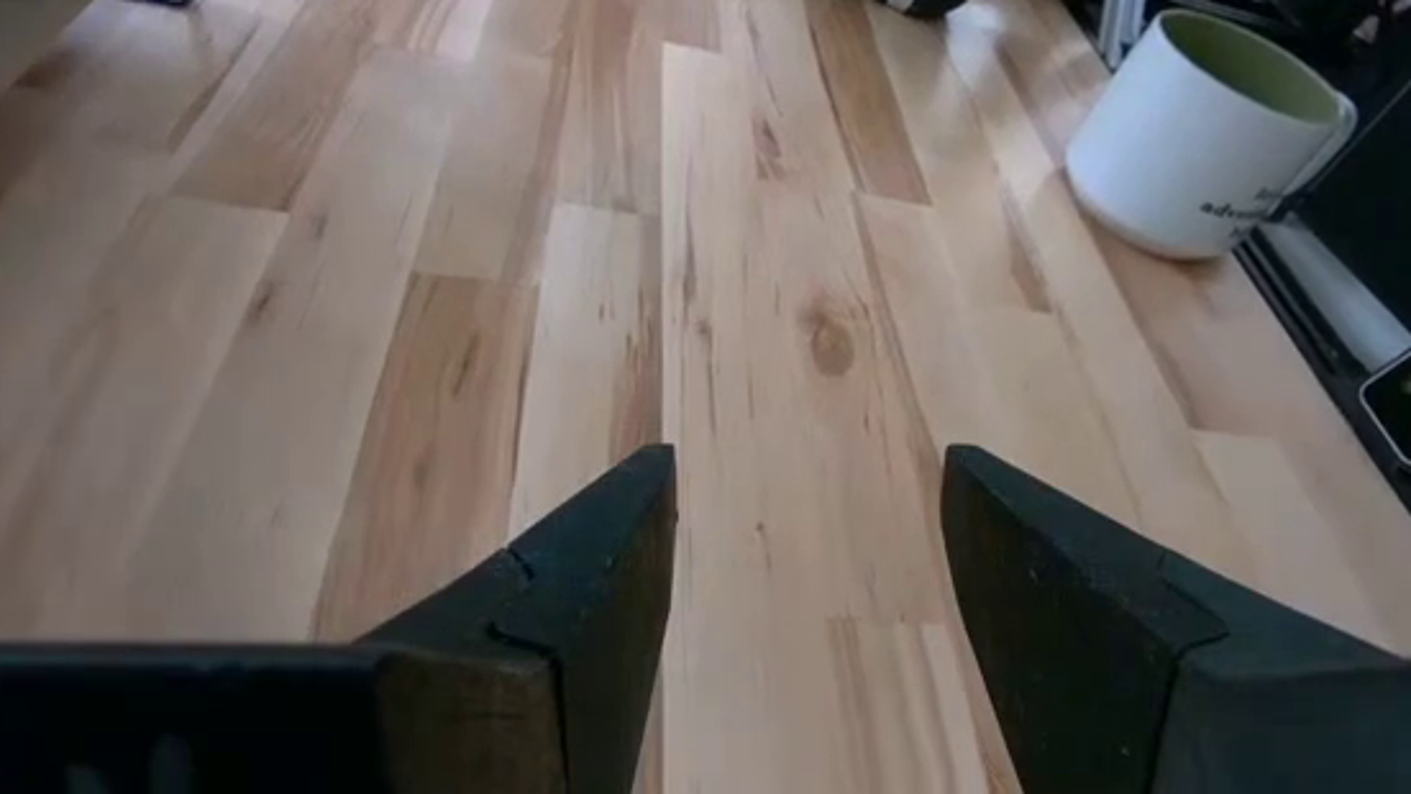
[request] What gripper opening do I need for the white mug? (in metres) Roughly is fine. Tell me briefly.
[reply] The real width of the white mug is roughly 0.09 m.
[request] What distance is the white mug from the camera at? (in metres) Roughly is fine. Tell me briefly.
[reply] Looking through the camera, the white mug is about 0.37 m away.
